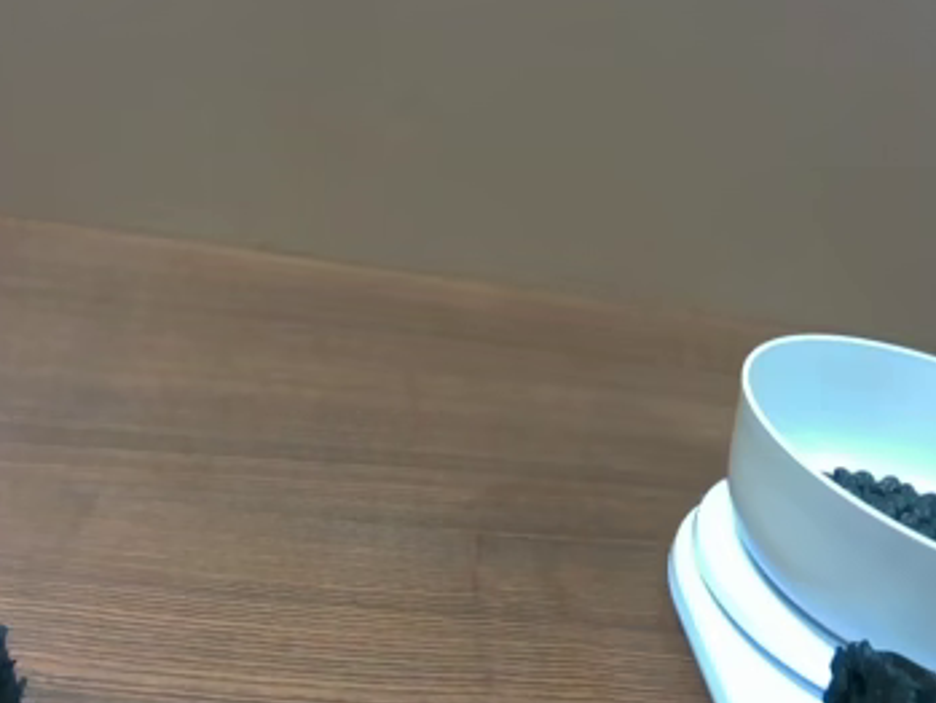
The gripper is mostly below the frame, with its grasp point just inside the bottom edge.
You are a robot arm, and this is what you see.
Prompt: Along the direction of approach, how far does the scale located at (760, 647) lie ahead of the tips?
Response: ~17.1 cm.

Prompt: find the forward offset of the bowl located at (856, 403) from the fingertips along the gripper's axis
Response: ~27.7 cm.

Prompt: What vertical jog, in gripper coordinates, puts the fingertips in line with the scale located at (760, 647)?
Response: 15.4 cm down.

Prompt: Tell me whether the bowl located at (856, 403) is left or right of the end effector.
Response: Right.

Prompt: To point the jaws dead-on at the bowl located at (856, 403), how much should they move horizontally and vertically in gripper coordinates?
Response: 18.6 cm right, 10.9 cm down.

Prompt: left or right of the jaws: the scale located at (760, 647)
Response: Right.

